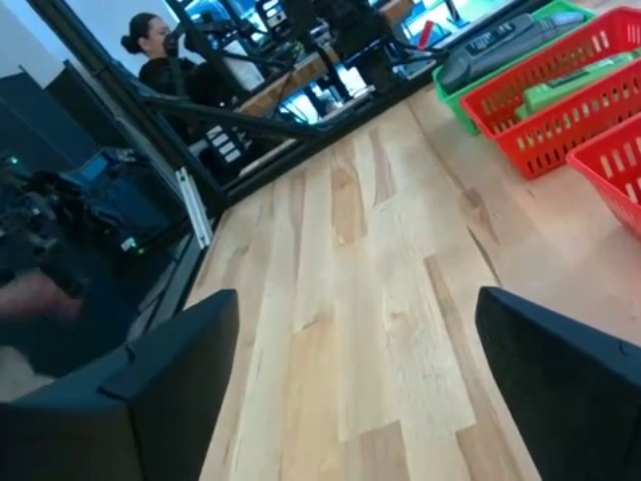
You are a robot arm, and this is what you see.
(1) From the camera's point of view, which is nearer: the spot at (x=151, y=96) or the spot at (x=493, y=453)? Reply in plain English.
Solution: In this photo, of the spot at (x=151, y=96) and the spot at (x=493, y=453), the one closer to the camera is the spot at (x=493, y=453).
(2) Is the spot at (x=20, y=32) nearer than 100 cm to the camera or not? Answer yes or no.
Solution: No
(3) Tell me the distance from the camera to the spot at (x=445, y=162). Use cm. Reply in plain English.
Solution: In camera coordinates, the spot at (x=445, y=162) has a depth of 46.4 cm.
(4) What distance separates the spot at (x=457, y=198) from the camera (cm)? Reply in plain English.
Solution: From where the picture was taken, the spot at (x=457, y=198) is about 40.0 cm away.
(5) I want to know how far the spot at (x=245, y=450) is from the camera. Use cm. Reply in plain English.
Solution: The range from the camera to the spot at (x=245, y=450) is 31.6 cm.
(6) Give an estimate of the distance between the spot at (x=20, y=32) and the spot at (x=151, y=96). Use cm. Reply in plain English.
Solution: A straight line from the spot at (x=20, y=32) to the spot at (x=151, y=96) would be 317.8 cm long.
(7) Range to the spot at (x=522, y=218) (cm)? Reply in plain English.
Solution: The estimated depth of the spot at (x=522, y=218) from the camera is 32.9 cm.
